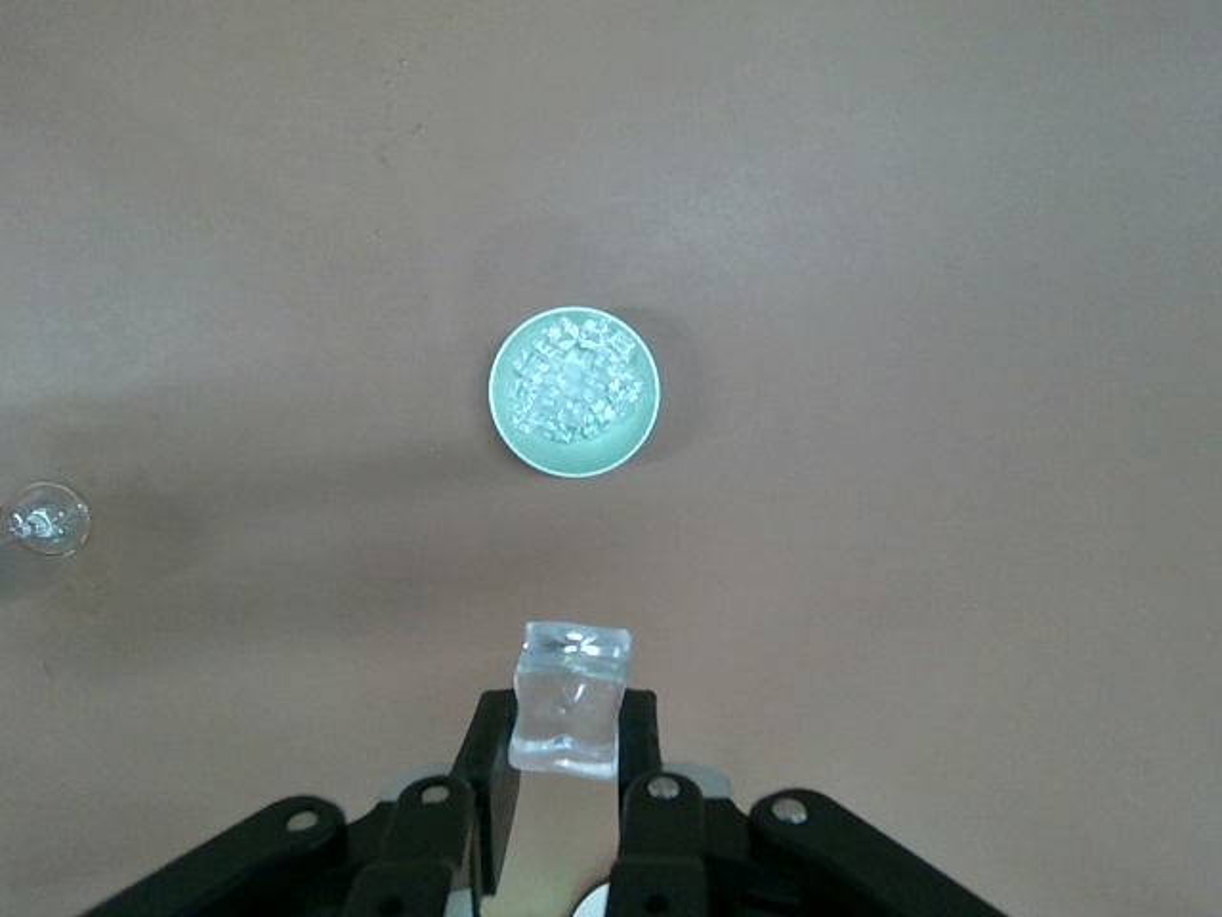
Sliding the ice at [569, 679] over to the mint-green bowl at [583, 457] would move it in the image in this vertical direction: up.
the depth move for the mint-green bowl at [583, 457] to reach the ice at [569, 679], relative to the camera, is closer
